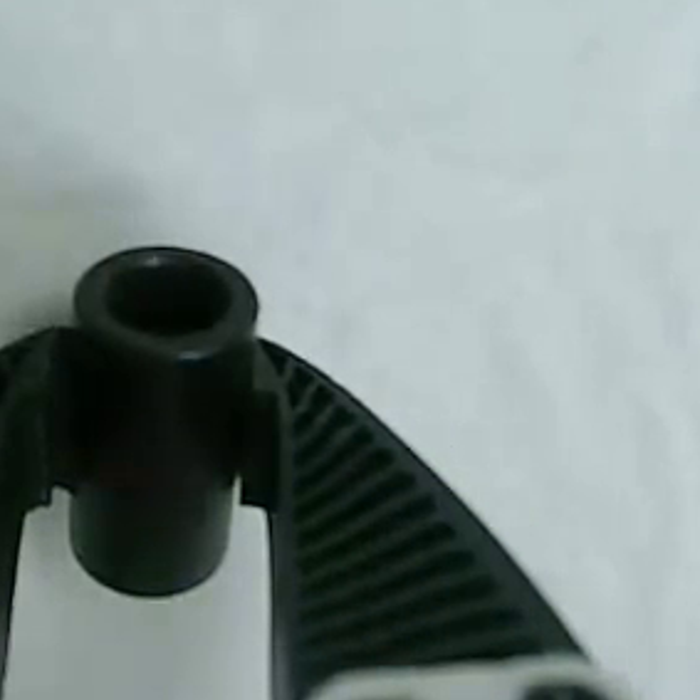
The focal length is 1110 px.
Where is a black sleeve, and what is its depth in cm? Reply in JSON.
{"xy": [166, 419], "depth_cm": 11.8}
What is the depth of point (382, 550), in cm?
9.6
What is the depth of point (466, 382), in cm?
13.3
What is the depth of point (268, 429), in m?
0.120
